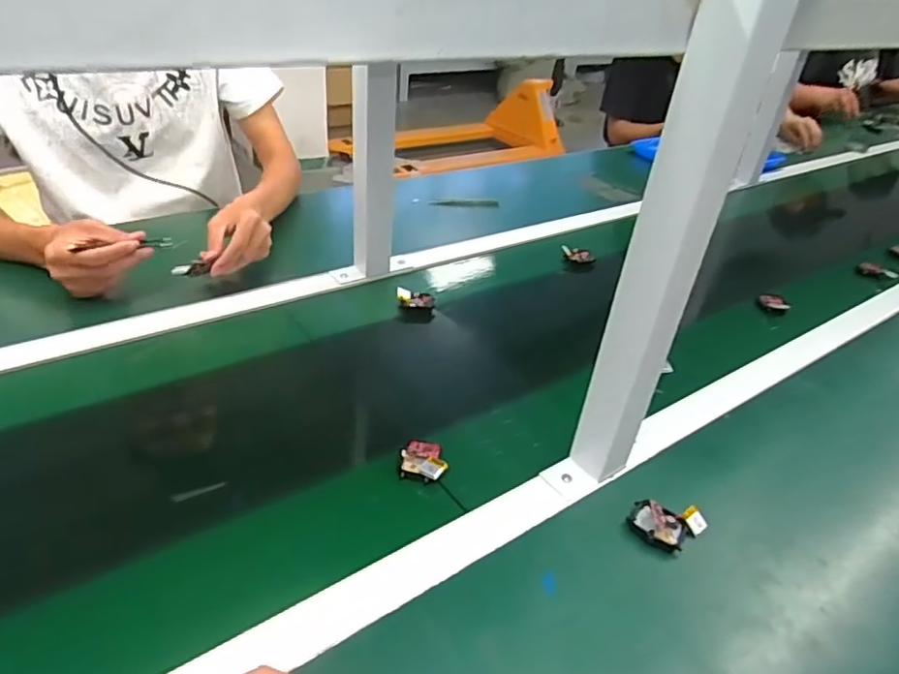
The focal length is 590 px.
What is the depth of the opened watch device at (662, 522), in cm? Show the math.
Edge pixels: (627, 516), (707, 527)
Physical size: about 7.0 cm
Apparent size = sqrt((707 - 627)^2 + (527 - 516)^2) = 81 px
Depth = focal length * physical size / apparent size = 590 * 7.0 / 81 = 51.0 cm
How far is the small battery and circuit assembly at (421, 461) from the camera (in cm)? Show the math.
Edge pixels: (399, 466), (449, 466)
Physical size: about 4.7 cm
Apparent size = 449 - 399 = 50 px
Depth = focal length * physical size / apparent size = 590 * 4.7 / 50 = 55.5 cm
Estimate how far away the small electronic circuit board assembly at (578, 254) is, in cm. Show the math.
Edge pixels: (562, 253), (595, 259)
Physical size: about 5.3 cm
Apparent size = sqrt((595 - 562)^2 + (259 - 253)^2) = 34 px
Depth = focal length * physical size / apparent size = 590 * 5.3 / 34 = 92.0 cm
